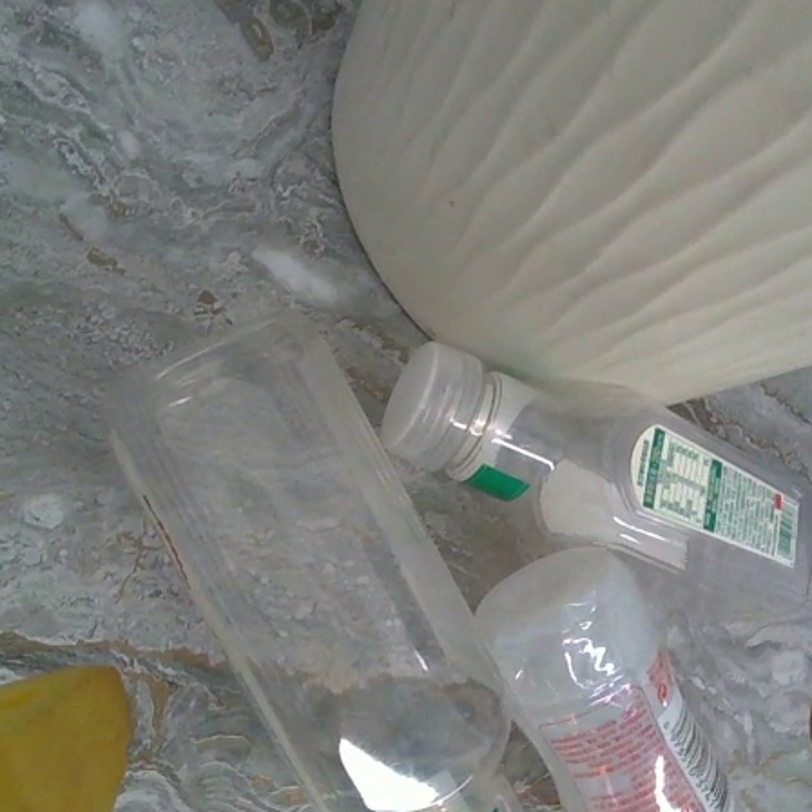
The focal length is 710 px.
1. Would the bin seen at (686,162) get closer to the centre if the camera's view shifted right?
yes
2. The white-cap bottle seen at (609,486) never gets reached by a sideways scan starting at the image centre if the scan goes which way, right or left?
left
